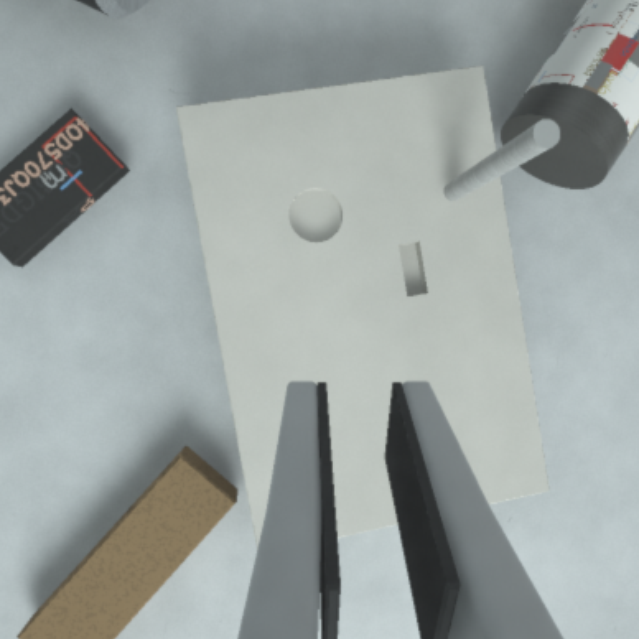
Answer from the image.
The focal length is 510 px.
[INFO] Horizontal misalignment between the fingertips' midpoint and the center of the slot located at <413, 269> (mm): 54 millimetres
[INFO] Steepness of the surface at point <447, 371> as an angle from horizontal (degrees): 0°
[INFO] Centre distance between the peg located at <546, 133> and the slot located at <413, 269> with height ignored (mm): 33 millimetres
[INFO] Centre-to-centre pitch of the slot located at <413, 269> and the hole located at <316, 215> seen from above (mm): 42 millimetres
